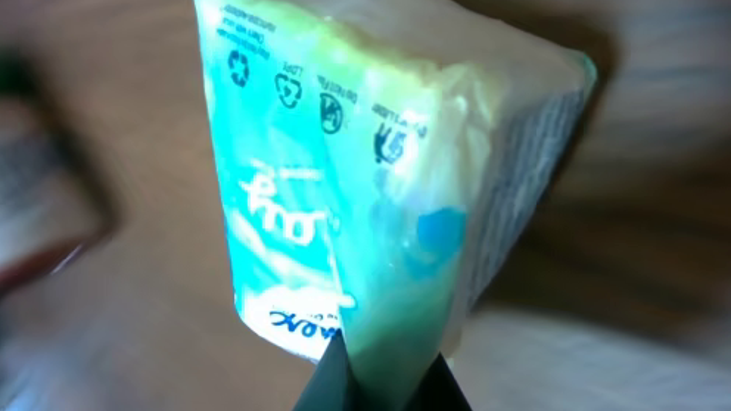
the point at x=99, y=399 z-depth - 375 millimetres
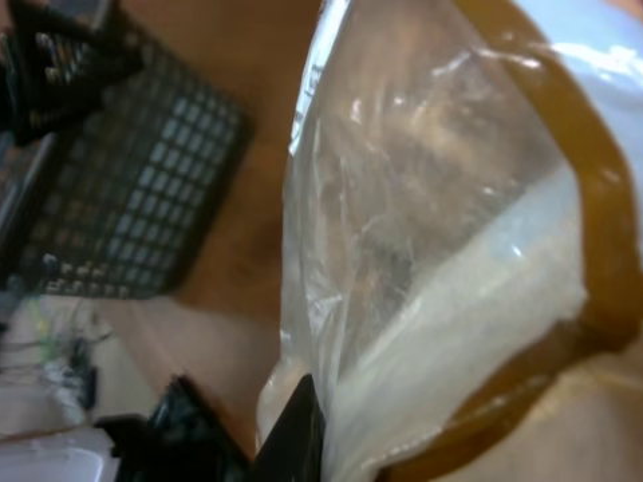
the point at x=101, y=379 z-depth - 2664 millimetres
